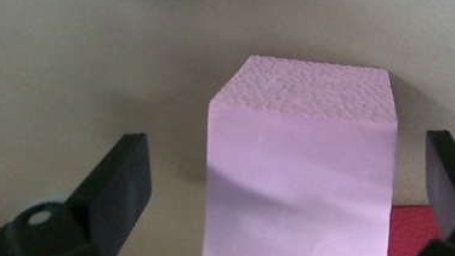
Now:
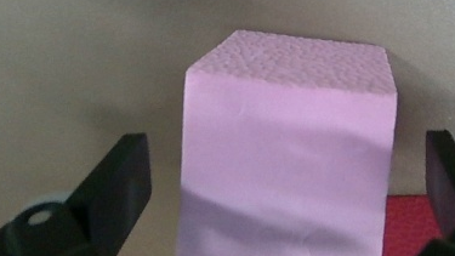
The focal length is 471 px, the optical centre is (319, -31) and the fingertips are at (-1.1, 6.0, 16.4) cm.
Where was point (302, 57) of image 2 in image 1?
[312, 85]
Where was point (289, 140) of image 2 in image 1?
[302, 164]
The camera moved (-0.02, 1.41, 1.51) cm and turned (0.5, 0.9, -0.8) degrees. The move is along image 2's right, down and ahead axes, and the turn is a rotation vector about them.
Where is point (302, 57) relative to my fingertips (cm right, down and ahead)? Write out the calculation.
Match in image 1: (312, 85)
Lens distortion: small
Without the rotation = (312, 85) rotated by (-0.5, -0.9, 0.8) degrees = (303, 89)
Disparity in y = 89 - 57 = 32 px
Pixels from centre = 89 - (-31) = 120 px
Depth = (focal length * move down - pixels from centre * move ahead) / disparity = (471 * 1.41 - 120 * 1.51) / 32 = (664.11 - 181.2) / 32 = 482.91 / 32 = 15.1 cm
Right of the camera = (x - centre x) * depth / focal length = (302 - 319) * 15.1 / 471 = -0.5 cm
Down from the camera = (y - centre y) * depth / focal length = (57 - (-31)) * 15.1 / 471 = 2.8 cm
From the fingertips = (right, down, depth) - fingertips = (-0.5, 2.8, 15.1) - (-1.1, 6.0, 16.4) = (0.6, -3.2, -1.3) cm
Between the fingers? no
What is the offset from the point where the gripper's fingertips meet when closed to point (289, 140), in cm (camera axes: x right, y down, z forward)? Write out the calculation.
Match in image 1: (302, 164)
Lens distortion: small
Without the rotation = (302, 164) rotated by (-0.5, -0.9, 0.8) degrees = (292, 169)
Disparity in y = 169 - 140 = 29 px
Pixels from centre = 169 - (-31) = 200 px
Depth = (focal length * move down - pixels from centre * move ahead) / disparity = (471 * 1.41 - 200 * 1.51) / 29 = (664.11 - 302) / 29 = 362.11 / 29 = 12.5 cm
Right of the camera = (x - centre x) * depth / focal length = (289 - 319) * 12.5 / 471 = -0.8 cm
Down from the camera = (y - centre y) * depth / focal length = (140 - (-31)) * 12.5 / 471 = 4.5 cm
From the fingertips = (right, down, depth) - fingertips = (-0.8, 4.5, 12.5) - (-1.1, 6.0, 16.4) = (0.3, -1.5, -3.9) cm
Between the fingers? no
